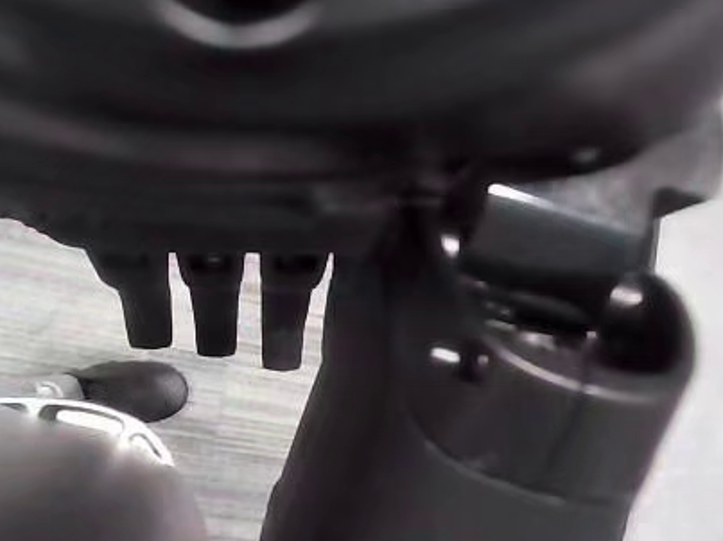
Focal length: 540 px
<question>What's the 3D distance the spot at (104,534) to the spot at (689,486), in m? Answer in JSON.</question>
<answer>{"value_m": 0.788}</answer>
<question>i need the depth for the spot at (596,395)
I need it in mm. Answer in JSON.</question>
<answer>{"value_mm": 48}</answer>
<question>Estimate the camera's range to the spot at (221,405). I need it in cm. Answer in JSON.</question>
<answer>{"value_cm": 59.2}</answer>
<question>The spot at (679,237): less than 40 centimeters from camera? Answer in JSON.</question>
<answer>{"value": false}</answer>
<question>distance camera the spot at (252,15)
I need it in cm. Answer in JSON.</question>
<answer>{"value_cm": 5.0}</answer>
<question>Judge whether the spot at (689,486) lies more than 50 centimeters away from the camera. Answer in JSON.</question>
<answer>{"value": true}</answer>
